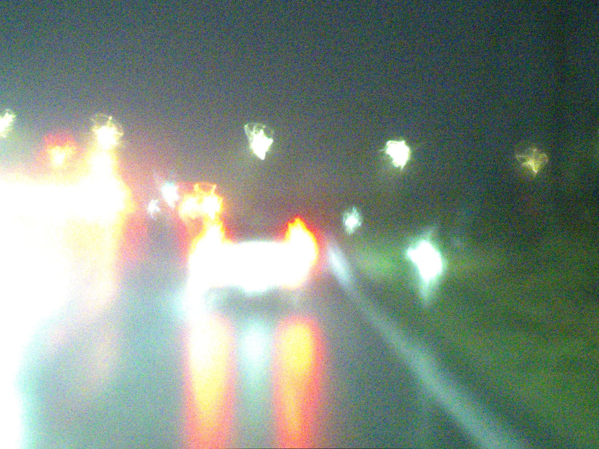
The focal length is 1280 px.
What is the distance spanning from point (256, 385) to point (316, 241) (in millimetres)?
2190

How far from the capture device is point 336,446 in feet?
27.0

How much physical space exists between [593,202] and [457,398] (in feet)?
83.3

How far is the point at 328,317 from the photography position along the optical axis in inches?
698

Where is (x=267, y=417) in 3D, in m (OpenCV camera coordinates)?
(-0.45, 2.68, 17.92)

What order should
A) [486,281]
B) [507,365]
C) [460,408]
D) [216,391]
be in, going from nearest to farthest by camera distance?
[460,408] < [507,365] < [216,391] < [486,281]

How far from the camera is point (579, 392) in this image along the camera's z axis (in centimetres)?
1109

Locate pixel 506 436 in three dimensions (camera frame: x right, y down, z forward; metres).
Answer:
(1.42, 1.44, 8.75)

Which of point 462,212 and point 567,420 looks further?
point 462,212

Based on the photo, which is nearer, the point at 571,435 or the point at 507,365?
the point at 571,435

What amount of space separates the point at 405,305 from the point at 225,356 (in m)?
4.77

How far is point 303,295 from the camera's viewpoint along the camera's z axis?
59.0 feet

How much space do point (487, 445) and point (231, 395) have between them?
31.5ft

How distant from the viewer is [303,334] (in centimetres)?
1789

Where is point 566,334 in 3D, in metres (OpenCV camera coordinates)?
(3.49, 1.43, 16.69)

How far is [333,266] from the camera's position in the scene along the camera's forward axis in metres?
18.0

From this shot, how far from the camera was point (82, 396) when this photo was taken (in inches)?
420

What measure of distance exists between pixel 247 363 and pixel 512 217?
30.9m

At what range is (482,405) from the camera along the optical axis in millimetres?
9567

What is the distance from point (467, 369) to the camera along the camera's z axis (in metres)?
13.3

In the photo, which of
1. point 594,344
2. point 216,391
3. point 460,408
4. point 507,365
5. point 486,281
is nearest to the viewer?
point 460,408

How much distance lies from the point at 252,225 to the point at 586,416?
9.26 m
